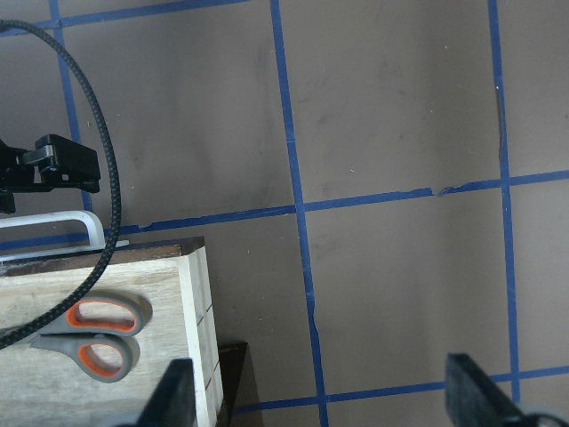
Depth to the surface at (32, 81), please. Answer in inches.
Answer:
18.2 inches
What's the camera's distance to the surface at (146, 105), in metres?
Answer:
0.465 metres
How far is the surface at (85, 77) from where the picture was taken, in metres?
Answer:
0.458 metres
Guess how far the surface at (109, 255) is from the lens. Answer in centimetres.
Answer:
30.3 centimetres
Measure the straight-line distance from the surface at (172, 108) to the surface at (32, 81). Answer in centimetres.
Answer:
16.1 centimetres
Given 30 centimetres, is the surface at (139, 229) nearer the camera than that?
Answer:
no
